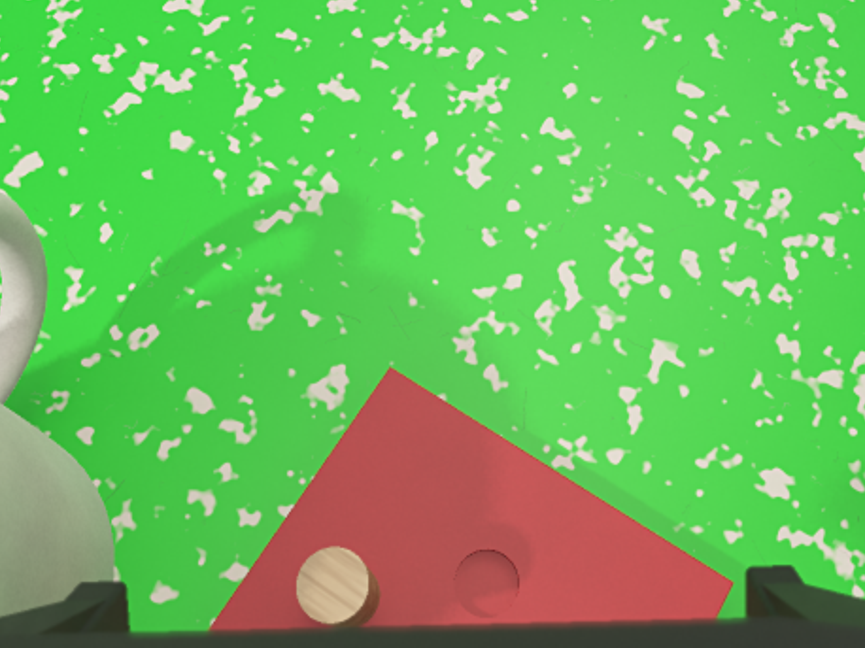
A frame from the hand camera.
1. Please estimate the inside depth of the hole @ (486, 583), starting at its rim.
~0.3 centimetres
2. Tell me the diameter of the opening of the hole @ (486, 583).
~1.6 centimetres
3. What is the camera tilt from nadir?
~18 degrees
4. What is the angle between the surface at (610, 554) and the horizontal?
~0 degrees
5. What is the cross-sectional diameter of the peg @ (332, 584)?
~1.5 centimetres
